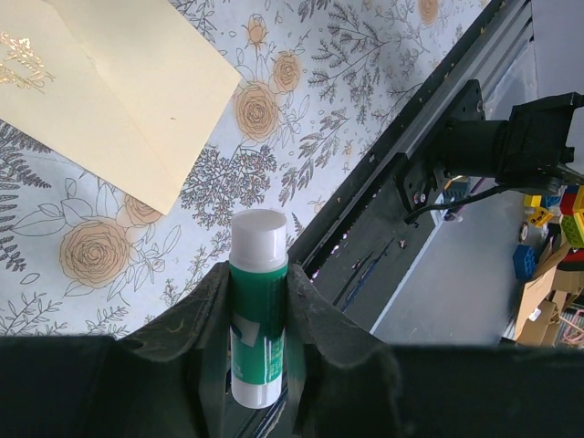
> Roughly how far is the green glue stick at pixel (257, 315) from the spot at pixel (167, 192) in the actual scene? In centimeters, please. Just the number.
14.1
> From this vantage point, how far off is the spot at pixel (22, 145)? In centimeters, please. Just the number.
18.6
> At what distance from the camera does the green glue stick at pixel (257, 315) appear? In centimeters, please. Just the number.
12.8
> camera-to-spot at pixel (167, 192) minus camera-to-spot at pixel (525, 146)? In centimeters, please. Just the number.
-14.1
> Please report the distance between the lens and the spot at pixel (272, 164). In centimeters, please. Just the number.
30.4
